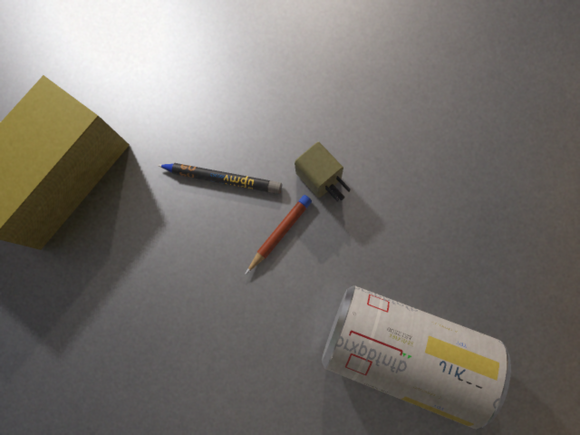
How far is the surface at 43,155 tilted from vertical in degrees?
~90 degrees
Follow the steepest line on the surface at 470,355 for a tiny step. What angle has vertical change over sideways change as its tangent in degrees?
~24 degrees
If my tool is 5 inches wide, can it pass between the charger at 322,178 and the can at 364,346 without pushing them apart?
no
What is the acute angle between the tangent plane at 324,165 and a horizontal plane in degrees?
~0 degrees
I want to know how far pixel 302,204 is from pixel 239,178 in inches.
~2 inches
